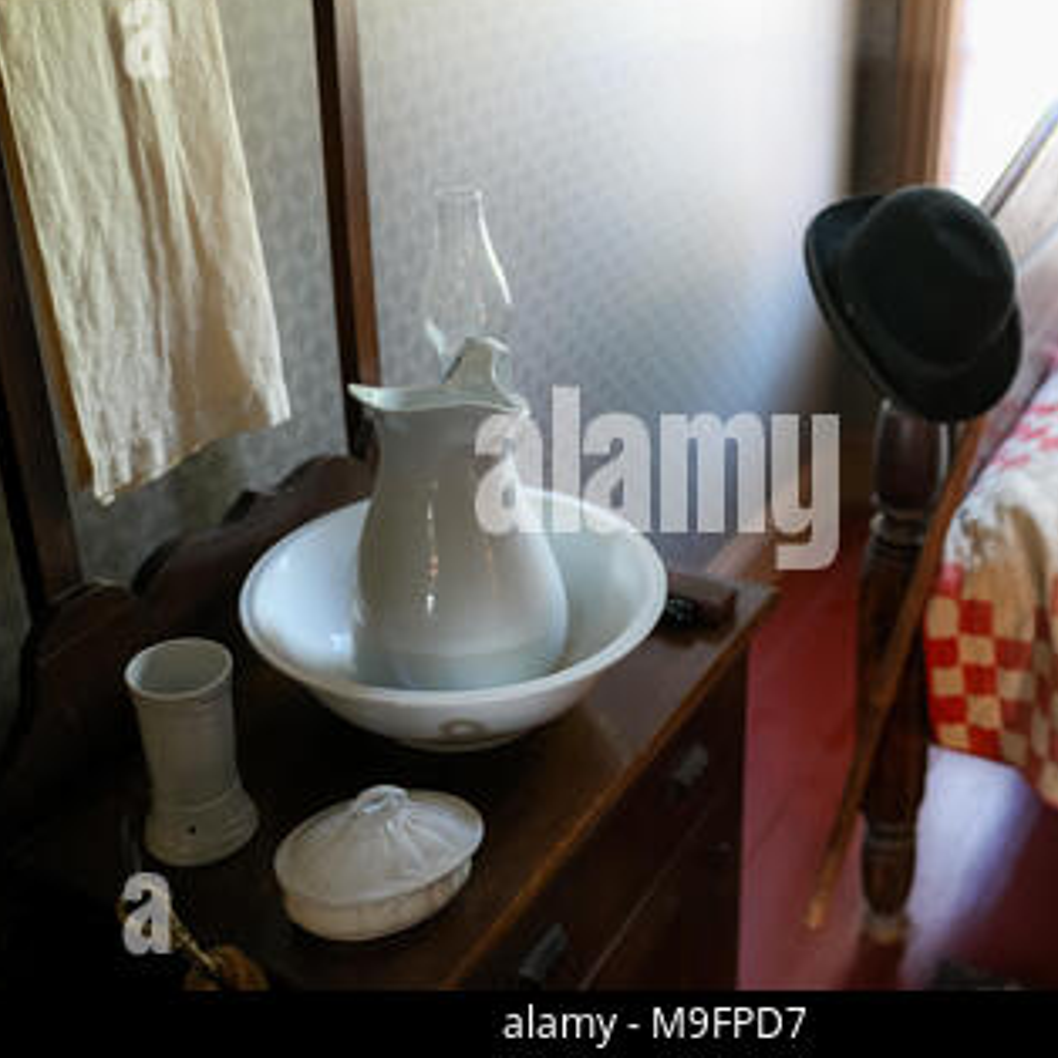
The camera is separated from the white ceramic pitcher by 1.60 m.
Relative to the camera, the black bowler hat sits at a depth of 1.92 m.
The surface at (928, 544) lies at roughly 2.25 m from the camera.
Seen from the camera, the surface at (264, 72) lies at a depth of 1.83 m.
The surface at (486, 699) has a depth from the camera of 1.57 m.
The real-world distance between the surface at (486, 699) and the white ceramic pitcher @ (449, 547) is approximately 0.13 m.
